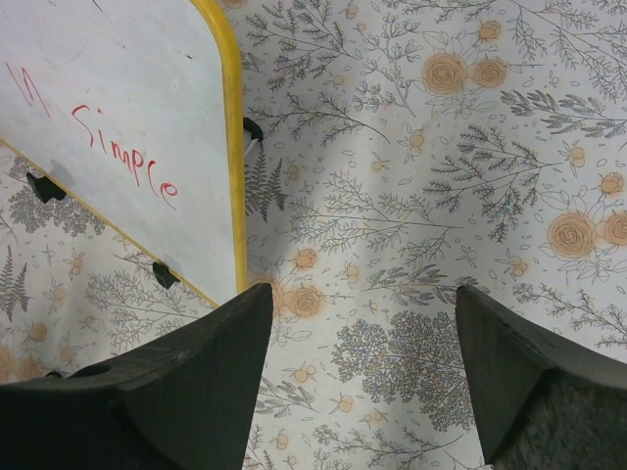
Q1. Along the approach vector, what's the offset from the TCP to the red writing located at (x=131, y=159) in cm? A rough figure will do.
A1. Around 12 cm.

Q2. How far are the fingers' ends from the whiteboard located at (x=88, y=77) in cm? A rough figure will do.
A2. Around 20 cm.

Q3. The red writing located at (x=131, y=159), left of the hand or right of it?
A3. Left.

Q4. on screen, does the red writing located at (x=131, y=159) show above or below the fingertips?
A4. Above.

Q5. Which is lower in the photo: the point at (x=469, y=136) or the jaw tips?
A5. The jaw tips.

